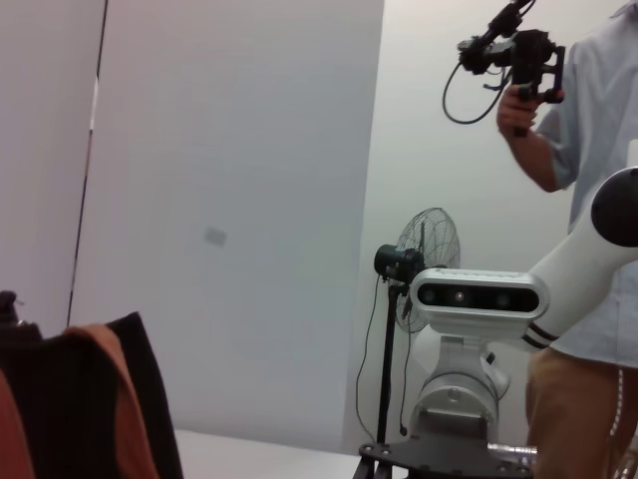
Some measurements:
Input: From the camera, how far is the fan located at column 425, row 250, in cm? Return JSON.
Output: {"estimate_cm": 269.6}
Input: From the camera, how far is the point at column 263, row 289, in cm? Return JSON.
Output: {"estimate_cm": 84.5}
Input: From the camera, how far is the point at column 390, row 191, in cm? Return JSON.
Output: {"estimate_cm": 273.0}
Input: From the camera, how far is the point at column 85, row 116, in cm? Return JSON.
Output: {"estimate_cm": 87.5}
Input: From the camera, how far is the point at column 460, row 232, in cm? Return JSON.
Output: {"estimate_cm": 267.5}
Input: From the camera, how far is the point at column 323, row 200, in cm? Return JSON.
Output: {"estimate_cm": 84.2}
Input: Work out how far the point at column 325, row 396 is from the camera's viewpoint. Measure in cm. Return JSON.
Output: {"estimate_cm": 82.8}
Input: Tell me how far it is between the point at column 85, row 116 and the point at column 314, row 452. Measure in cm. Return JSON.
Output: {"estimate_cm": 56.4}
